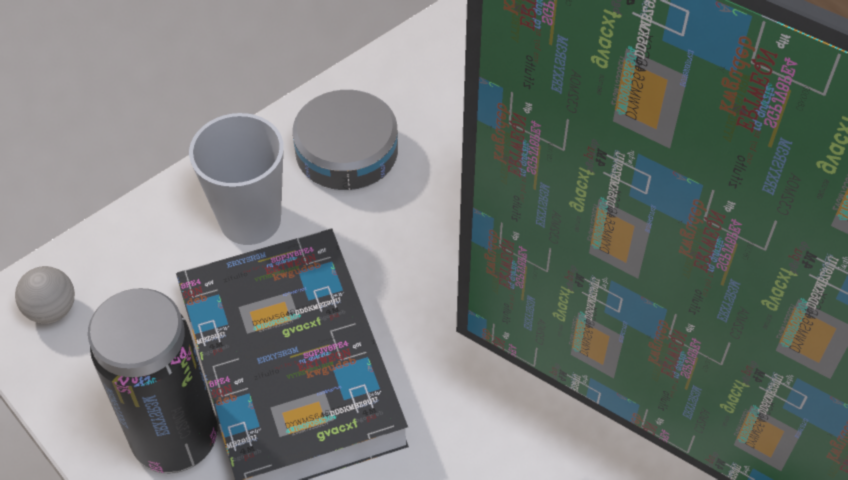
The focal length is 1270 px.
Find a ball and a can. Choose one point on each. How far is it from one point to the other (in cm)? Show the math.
Ball: pixel (44, 294), depth ≈ 92.4 cm
Can: pixel (345, 139), depth ≈ 101.2 cm
Gap in the image plane ≈ 24.5 cm
Depth gap = 101.2 - 92.4 = 8.8 cm
Distance = sqrt(gap in the image plane^2 + depth gap^2) = sqrt(24.5^2 + 8.8^2) = 26.0 cm
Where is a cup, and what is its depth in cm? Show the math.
Location: (239, 161)
Edges: (236, 113), (236, 242)
Apparent span = 242 - 113 = 129 px
True span ≈ 10.2 cm
Distance = focal length * true span / apparent span = 1270 * 10.2 / 129 = 100.4 cm
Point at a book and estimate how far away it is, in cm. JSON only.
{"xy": [291, 361], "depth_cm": 89.9}
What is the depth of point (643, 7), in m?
0.531
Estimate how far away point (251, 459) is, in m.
0.855
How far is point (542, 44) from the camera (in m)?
0.585
